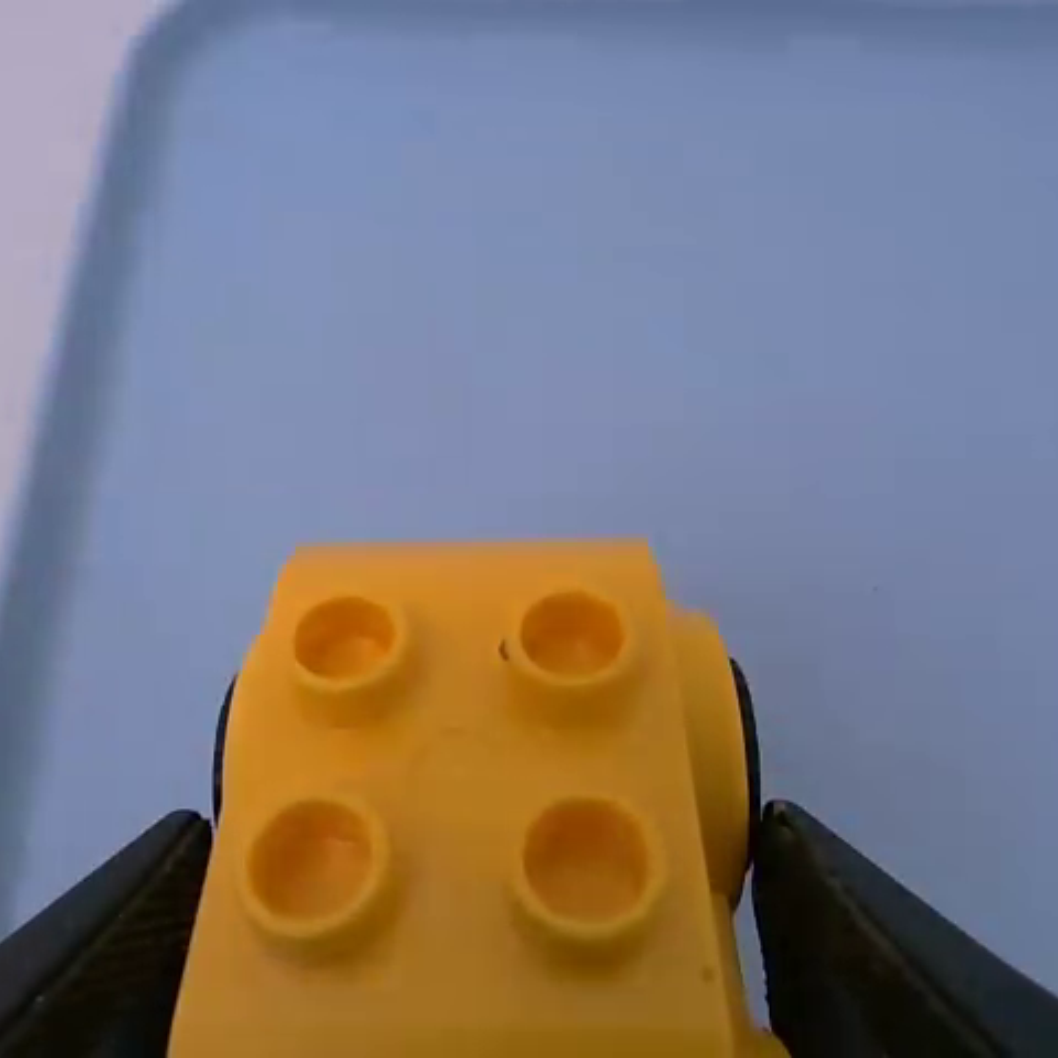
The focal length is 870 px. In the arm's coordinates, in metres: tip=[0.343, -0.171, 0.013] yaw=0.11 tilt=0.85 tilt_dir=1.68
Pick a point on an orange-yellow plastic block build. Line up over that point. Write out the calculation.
Orange-yellow plastic block build: at (455, 739)
Spot straight below the gripper: (480, 856)
Gap right in the image ≈ -0.002 m
Gap up in the image ≈ 0.008 m
Image right, in the arm's axes = (cos(yaw), sin(yaw)) = (cos(0.11), sin(0.11)) = (0.994, 0.110)
Image up, in the arm's axes = (-sin(yaw), cos(yaw)) = (-0.110, 0.994)
Move = gap right × image right + gap up × image up = -0.002 × (0.994, 0.110) + 0.008 × (-0.110, 0.994) = (-0.003, 0.008) m
Goal = tip + move = (0.343, -0.171) + (-0.003, 0.008) = (0.340, -0.163) m
Distance to move = √((-0.003)² + 0.008²) = 0.009 m
Already lined up (within 0.02 m)? 0.009 < 0.02, so yes
